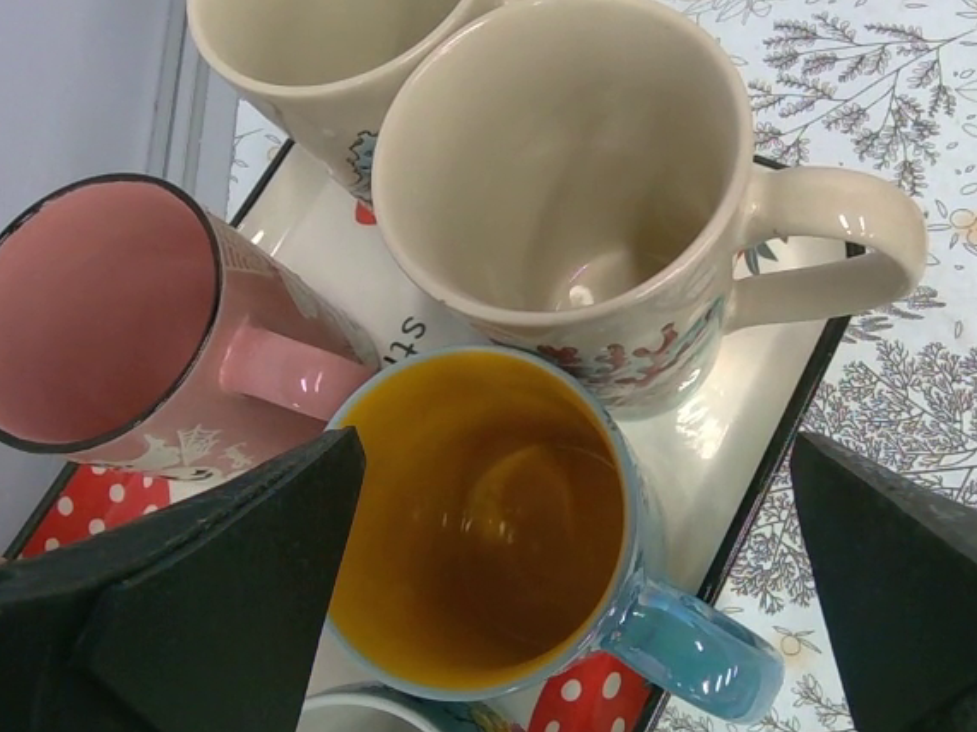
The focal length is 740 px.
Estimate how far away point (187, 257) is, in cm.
23.7
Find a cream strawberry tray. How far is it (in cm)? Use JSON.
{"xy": [714, 443], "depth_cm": 28.2}
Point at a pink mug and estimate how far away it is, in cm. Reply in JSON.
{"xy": [154, 358], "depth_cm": 25.7}
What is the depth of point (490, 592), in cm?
27.3
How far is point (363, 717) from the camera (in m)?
0.199
